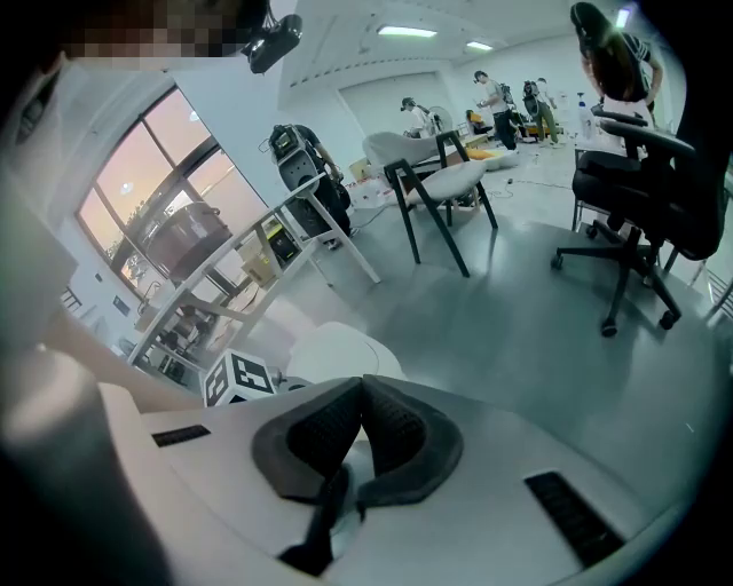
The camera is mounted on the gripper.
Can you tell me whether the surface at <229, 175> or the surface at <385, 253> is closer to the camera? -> The surface at <385, 253>
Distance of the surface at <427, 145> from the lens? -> 0.81 meters
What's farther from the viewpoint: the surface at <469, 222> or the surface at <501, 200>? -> The surface at <501, 200>
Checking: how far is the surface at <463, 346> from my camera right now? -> 0.61 meters
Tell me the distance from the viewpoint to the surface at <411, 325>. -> 0.81 meters
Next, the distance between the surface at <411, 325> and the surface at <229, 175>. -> 3.94 meters
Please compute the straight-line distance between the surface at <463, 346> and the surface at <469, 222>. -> 0.96 meters
